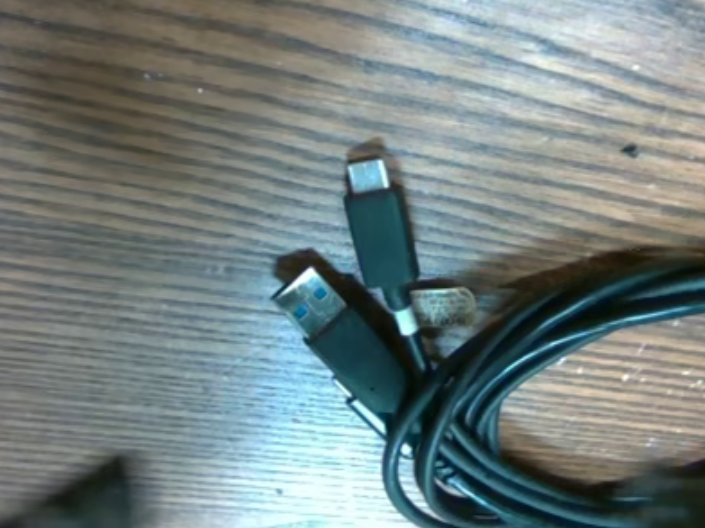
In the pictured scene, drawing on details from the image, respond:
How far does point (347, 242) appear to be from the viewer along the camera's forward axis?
0.437ft

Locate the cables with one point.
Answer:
(644, 298)

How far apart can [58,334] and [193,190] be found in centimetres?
5.2

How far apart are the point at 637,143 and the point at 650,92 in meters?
0.011

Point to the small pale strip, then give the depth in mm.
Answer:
(442, 303), 141 mm

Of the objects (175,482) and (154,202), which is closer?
(154,202)

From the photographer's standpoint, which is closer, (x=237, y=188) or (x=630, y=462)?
(x=237, y=188)

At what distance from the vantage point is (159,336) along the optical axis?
0.145m

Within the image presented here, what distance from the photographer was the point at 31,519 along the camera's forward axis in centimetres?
7.1

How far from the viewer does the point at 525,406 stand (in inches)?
6.20

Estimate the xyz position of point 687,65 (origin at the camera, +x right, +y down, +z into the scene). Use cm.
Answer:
(6.8, -4.0, 11.4)

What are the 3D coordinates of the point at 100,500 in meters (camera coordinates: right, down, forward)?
(-0.034, 0.032, 0.081)

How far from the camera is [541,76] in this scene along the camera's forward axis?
115 mm

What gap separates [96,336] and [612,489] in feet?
0.507

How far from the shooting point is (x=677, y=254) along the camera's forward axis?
135mm

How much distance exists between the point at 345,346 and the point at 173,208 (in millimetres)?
50

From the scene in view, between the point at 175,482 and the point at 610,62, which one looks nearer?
the point at 610,62

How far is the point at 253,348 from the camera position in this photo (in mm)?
147

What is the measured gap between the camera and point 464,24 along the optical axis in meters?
0.111
